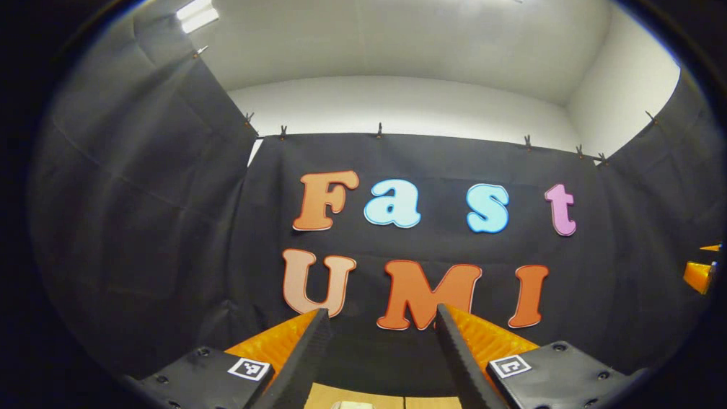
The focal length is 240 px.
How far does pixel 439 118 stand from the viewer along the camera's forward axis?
1.704m

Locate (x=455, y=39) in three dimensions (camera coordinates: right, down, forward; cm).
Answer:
(72.8, -153.8, 130.6)

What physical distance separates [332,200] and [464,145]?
0.695 meters

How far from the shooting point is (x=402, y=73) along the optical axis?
1848 millimetres

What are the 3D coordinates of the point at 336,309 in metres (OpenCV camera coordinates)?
(-0.105, 0.446, 0.778)

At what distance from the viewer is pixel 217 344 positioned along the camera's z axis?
629 millimetres

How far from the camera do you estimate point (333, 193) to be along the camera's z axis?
990 mm

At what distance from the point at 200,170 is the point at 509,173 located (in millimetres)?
1322

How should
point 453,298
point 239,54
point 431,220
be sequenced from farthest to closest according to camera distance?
point 239,54
point 431,220
point 453,298

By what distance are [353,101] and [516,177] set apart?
4.819 ft

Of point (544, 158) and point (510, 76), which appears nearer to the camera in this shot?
point (544, 158)

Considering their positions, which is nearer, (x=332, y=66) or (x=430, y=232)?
(x=430, y=232)

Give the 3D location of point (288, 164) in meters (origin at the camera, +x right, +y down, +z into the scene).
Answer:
(-0.376, -0.223, 1.091)

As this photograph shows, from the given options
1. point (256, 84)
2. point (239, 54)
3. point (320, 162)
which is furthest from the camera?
point (256, 84)

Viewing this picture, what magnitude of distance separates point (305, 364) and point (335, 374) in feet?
2.891

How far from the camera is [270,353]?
0.259 ft

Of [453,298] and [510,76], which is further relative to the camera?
[510,76]

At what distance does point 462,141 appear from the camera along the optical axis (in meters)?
1.032

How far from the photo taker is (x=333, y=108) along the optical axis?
1776 mm

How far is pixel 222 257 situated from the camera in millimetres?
830

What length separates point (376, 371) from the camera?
0.643m

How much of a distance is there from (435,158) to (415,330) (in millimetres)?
822

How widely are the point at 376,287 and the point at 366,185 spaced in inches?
18.78
